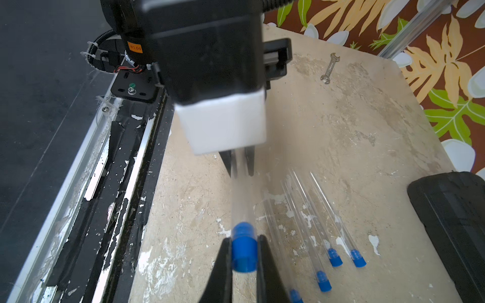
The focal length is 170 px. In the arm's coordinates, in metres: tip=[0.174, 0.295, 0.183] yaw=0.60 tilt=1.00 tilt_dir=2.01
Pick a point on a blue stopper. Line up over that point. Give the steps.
Blue stopper: at (245, 244)
Where the gripper would land: (242, 247)
Error right in the image ~ -0.002 m
Error up in the image ~ 0.001 m
Image right, in the arm's axes = (cos(yaw), sin(yaw)) = (cos(0.60), sin(0.60)) = (0.825, 0.565)
Image up, in the arm's axes = (-sin(yaw), cos(yaw)) = (-0.565, 0.825)
Move = error right * image right + error up * image up = -0.002 * (0.825, 0.565) + 0.001 * (-0.565, 0.825) = (-0.002, 0.000) m
New position = tip + move = (0.174, 0.295) + (-0.002, 0.000) = (0.172, 0.295) m
Length of the move = sqrt((-0.002)**2 + 0.000**2) = 0.002 m
Lined up to begin with (within 0.02 m)? 0.002 < 0.02, so yes
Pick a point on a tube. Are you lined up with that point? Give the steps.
Tube: at (357, 259)
Where the gripper would land: (242, 247)
Error right in the image ~ 0.229 m
Error up in the image ~ -0.007 m
Image right, in the arm's axes = (cos(yaw), sin(yaw)) = (cos(0.60), sin(0.60)) = (0.825, 0.565)
Image up, in the arm's axes = (-sin(yaw), cos(yaw)) = (-0.565, 0.825)
Move = error right * image right + error up * image up = 0.229 * (0.825, 0.565) + (-0.007) * (-0.565, 0.825) = (0.193, 0.124) m
New position = tip + move = (0.174, 0.295) + (0.193, 0.124) = (0.367, 0.419) m
Length of the move = sqrt(0.193**2 + 0.124**2) = 0.229 m
Lined up (within 0.02 m)? 0.229 >= 0.02, so no
